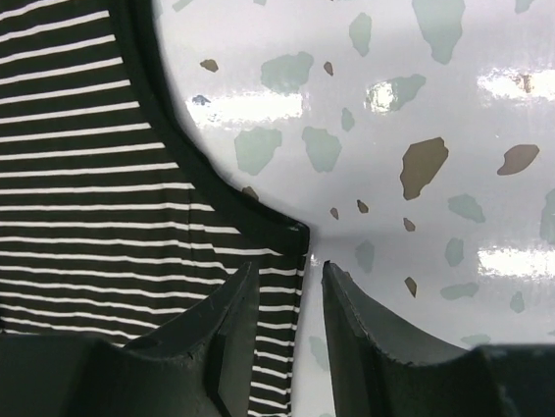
Question: I need to know: is the surface at (321,92) over 8 centimeters from the camera?
Answer: yes

Question: What's the range from the camera to the surface at (289,389), in cm?
Answer: 19.2 centimeters

Question: Tell me how far into the scene the surface at (473,10) sits, measured from the camera. Use cm.
Answer: 12.7 centimeters

Question: How far is the surface at (497,140) from where the picture was taken, in cm?
Answer: 13.3 centimeters

Question: please estimate depth for the surface at (438,315)
Use cm.
Answer: 15.6 centimeters

